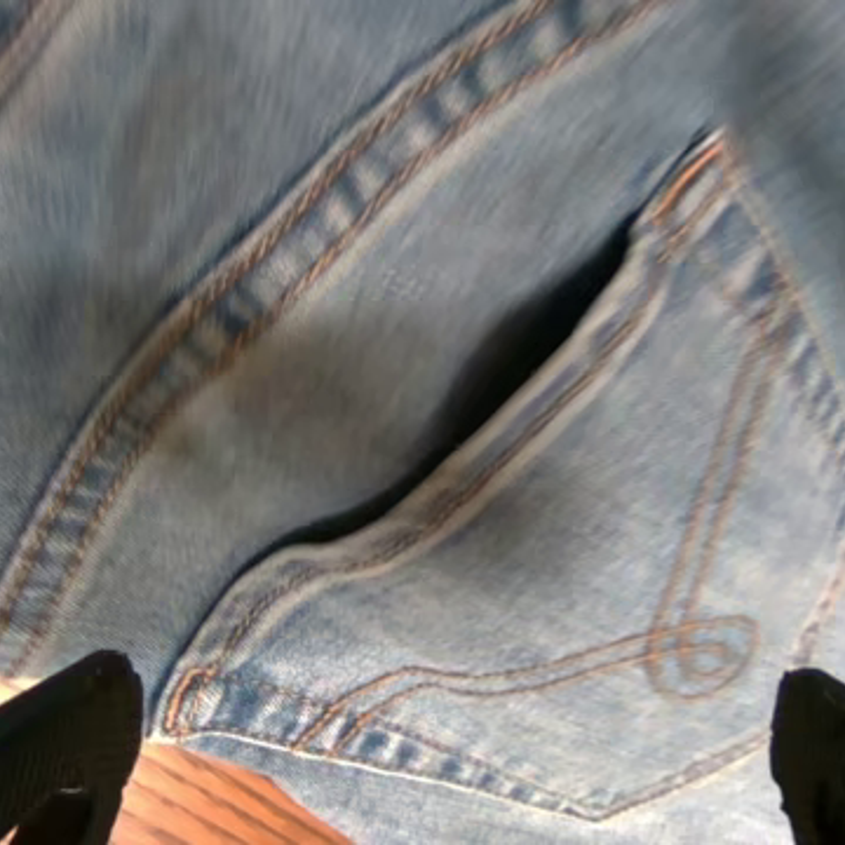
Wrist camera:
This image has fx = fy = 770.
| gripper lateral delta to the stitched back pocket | Right by 1.8 cm. |
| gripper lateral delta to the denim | Left by 0.9 cm. |
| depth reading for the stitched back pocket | 20.9 cm. |
